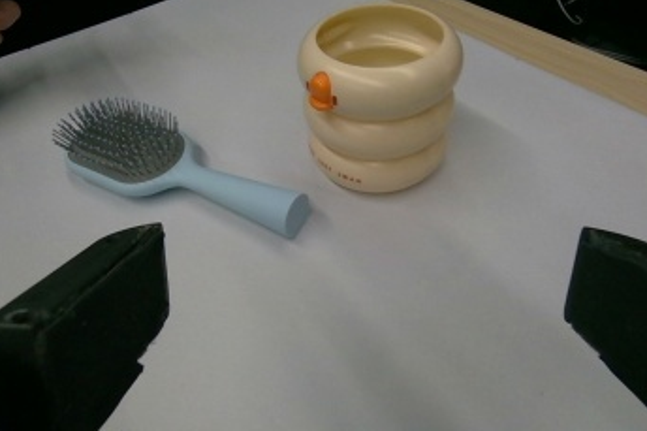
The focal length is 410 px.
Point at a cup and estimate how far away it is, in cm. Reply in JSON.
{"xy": [380, 96], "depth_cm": 22.8}
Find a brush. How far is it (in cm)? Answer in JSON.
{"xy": [175, 168], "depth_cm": 30.5}
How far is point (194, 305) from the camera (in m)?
0.254
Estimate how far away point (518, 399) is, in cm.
20.3
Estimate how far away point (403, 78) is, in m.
0.226
